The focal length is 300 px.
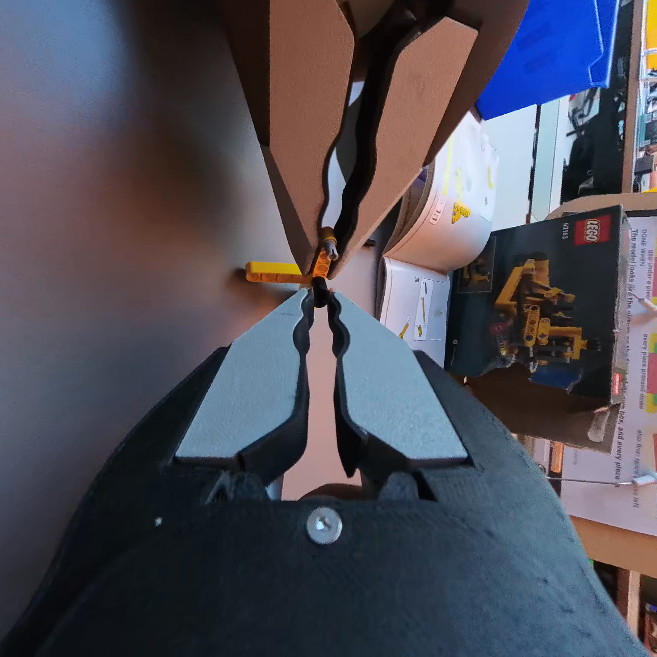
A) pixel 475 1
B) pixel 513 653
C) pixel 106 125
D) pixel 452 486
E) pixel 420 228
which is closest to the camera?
pixel 513 653

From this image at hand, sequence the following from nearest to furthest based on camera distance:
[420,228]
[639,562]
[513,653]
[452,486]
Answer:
[513,653]
[452,486]
[420,228]
[639,562]

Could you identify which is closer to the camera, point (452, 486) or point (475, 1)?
point (452, 486)

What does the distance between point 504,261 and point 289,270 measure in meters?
0.216

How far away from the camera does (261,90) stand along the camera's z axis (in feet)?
0.285

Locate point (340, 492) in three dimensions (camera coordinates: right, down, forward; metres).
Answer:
(0.007, 0.089, 0.167)

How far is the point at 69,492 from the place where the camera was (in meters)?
0.114

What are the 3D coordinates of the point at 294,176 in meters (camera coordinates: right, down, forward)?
(-0.012, -0.055, 0.106)

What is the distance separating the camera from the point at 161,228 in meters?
0.129

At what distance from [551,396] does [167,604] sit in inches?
10.85

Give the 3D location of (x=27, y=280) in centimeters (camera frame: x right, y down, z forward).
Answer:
(-10.6, -1.7, 10.2)

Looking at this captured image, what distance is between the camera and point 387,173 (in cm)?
11.4

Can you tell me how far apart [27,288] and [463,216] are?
25.5cm

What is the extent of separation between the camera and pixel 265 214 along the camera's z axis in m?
0.162

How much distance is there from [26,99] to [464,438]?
6.83 inches

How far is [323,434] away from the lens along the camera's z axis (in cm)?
20.1

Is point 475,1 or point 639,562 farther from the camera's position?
point 639,562

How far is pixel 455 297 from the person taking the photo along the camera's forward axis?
0.303m

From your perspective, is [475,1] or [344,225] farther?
[344,225]

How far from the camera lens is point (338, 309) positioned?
4.67 inches

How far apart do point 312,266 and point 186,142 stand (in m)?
0.080

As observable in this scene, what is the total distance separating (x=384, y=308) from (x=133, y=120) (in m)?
0.179

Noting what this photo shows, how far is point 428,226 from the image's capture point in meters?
0.213
